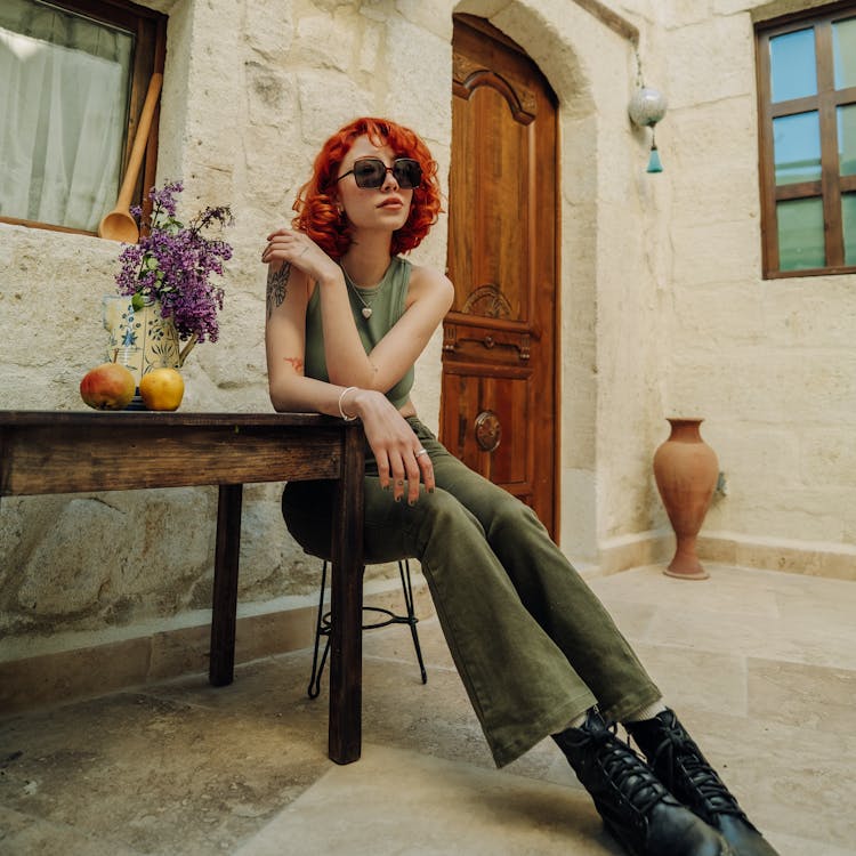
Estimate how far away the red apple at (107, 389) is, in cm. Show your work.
Endpoints: (79, 386), (136, 386)
Physical size ≈ 10.7 cm
Size in pixels = 136 − 79 = 57 px
Focal length ≈ 630 px
Distance from the camera = focal length × physical size ÷ size in pixels = 630 × 10.7 ÷ 57 = 118.3 cm
